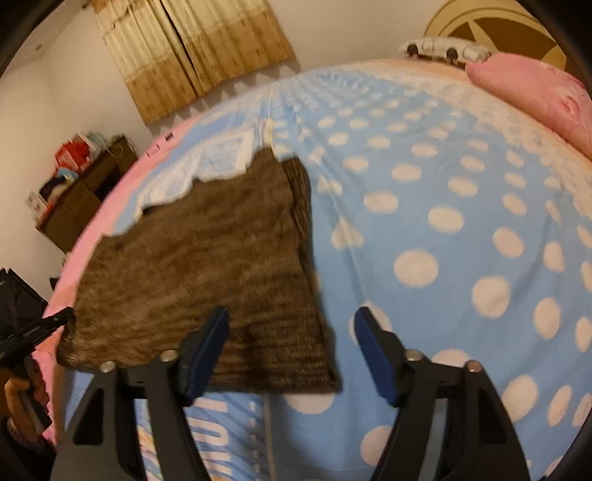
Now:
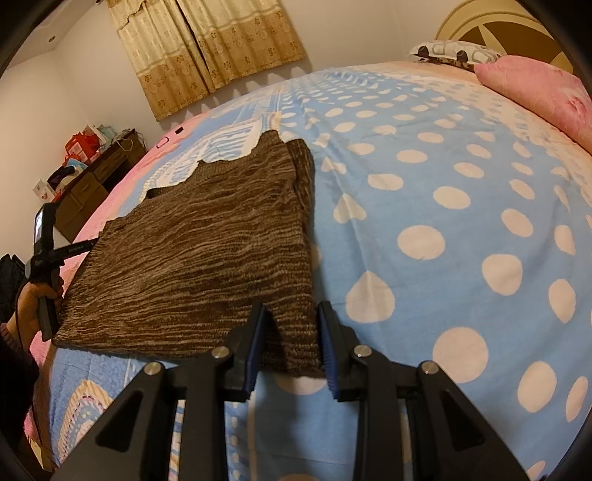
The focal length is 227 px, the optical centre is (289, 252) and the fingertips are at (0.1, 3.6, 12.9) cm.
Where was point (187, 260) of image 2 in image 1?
[191, 288]
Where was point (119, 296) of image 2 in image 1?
[127, 322]
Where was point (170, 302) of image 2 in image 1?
[180, 331]
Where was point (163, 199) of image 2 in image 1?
[160, 219]
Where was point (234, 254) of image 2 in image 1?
[236, 282]
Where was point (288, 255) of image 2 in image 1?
[289, 283]
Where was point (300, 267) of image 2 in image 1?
[303, 294]
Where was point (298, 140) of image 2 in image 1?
[293, 159]
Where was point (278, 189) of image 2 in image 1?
[276, 214]
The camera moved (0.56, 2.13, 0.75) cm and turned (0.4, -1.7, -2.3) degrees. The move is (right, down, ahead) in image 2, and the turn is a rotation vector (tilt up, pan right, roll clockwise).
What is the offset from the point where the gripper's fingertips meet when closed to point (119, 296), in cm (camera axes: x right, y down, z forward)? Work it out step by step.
In image 1: (127, 322)
Lens distortion: too large to triangulate
Depth by eye ~ 17.4 cm
Right of the camera ~ -16.7 cm
Down from the camera ~ 4.4 cm
From the fingertips = (right, down, depth) - fingertips = (-16.7, 4.4, 17.4) - (0.1, 3.6, 12.9) = (-16.8, 0.8, 4.5) cm
Between the fingers? no
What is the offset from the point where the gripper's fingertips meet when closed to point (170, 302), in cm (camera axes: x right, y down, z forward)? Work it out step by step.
In image 1: (180, 331)
Lens distortion: too large to triangulate
Depth by eye ~ 14.4 cm
Right of the camera ~ -8.5 cm
Down from the camera ~ 3.6 cm
From the fingertips = (right, down, depth) - fingertips = (-8.5, 3.6, 14.4) - (0.1, 3.6, 12.9) = (-8.6, 0.0, 1.5) cm
Between the fingers? no
